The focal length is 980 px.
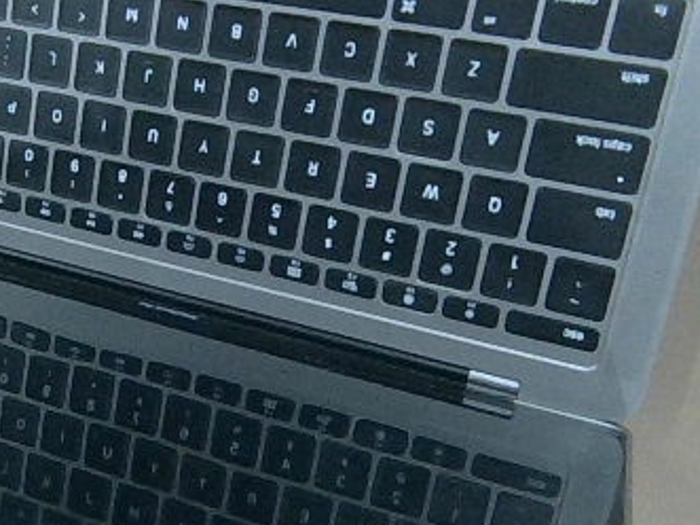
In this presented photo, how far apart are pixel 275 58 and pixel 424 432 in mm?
125

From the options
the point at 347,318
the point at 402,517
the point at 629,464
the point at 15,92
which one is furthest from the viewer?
the point at 15,92

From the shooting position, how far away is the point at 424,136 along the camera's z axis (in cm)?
29.8

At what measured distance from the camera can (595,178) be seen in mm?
287

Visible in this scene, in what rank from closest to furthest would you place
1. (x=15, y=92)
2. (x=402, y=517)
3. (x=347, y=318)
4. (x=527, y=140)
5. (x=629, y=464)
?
(x=402, y=517), (x=629, y=464), (x=527, y=140), (x=347, y=318), (x=15, y=92)

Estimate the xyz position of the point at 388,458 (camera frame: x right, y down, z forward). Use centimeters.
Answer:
(0.9, 4.9, 24.4)

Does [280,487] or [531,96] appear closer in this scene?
[280,487]

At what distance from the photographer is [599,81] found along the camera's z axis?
284 mm

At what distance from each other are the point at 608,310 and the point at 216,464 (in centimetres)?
12.7

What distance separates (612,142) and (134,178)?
15.0 centimetres

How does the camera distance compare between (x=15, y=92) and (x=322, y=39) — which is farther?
(x=15, y=92)

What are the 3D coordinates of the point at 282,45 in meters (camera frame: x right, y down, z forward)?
(-0.021, -0.067, 0.306)

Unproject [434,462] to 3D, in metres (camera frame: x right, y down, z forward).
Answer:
(0.021, 0.050, 0.246)

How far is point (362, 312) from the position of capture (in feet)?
1.01

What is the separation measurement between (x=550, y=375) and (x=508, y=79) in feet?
0.29

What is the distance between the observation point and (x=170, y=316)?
0.32 meters

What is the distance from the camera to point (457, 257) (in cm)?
29.9

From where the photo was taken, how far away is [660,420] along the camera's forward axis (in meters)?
0.30

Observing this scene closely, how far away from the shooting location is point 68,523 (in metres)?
0.19

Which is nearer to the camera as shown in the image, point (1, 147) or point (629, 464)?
point (629, 464)

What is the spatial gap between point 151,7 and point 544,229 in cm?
14.3

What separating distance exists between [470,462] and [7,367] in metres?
0.13

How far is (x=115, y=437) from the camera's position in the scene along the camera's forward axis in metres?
0.23
